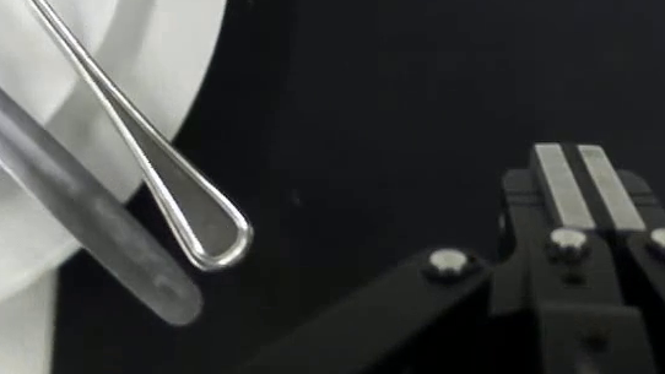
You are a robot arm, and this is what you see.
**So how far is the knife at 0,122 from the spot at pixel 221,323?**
88 millimetres.

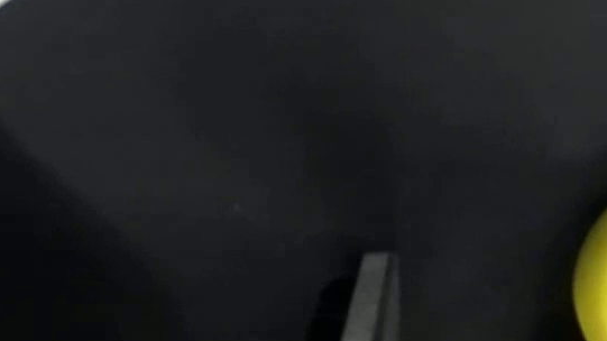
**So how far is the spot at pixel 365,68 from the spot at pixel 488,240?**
51 millimetres.

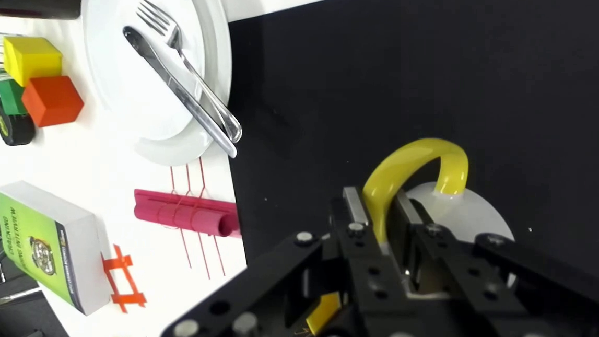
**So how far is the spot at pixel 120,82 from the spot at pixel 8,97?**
230 millimetres.

